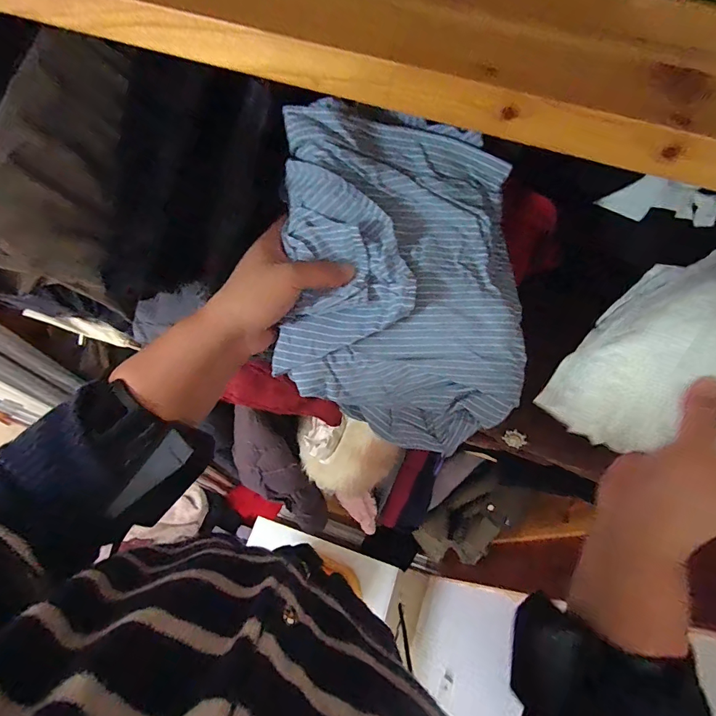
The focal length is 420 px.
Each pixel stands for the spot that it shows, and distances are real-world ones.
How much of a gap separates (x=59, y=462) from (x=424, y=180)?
31.6 cm

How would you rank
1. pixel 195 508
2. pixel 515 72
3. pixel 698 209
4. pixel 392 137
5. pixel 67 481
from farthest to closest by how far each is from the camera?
1. pixel 195 508
2. pixel 698 209
3. pixel 392 137
4. pixel 67 481
5. pixel 515 72

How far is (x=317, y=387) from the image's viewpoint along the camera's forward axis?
0.315 meters

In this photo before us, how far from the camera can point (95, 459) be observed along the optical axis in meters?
0.262

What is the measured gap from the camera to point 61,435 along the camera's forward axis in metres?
0.259

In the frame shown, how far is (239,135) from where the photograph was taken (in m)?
0.319

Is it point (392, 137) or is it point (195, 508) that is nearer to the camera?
point (392, 137)

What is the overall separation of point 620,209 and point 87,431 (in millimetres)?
526

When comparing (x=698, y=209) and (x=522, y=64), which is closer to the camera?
(x=522, y=64)

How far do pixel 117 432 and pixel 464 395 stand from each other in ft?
0.808

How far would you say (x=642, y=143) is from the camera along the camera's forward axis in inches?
5.48

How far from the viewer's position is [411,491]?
4.066 ft

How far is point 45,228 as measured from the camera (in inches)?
14.33

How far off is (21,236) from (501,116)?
1.306 ft

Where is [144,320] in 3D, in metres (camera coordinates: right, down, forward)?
(-0.191, -0.034, 0.376)

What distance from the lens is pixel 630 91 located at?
144 mm

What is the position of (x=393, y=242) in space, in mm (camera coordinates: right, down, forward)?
(26, -85, 307)

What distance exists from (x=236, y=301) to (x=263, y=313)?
21mm

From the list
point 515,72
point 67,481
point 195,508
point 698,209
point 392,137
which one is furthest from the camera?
point 195,508

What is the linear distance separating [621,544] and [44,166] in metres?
0.515

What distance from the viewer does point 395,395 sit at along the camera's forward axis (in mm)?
331

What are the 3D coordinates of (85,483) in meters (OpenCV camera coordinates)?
(-0.170, 0.078, 0.261)
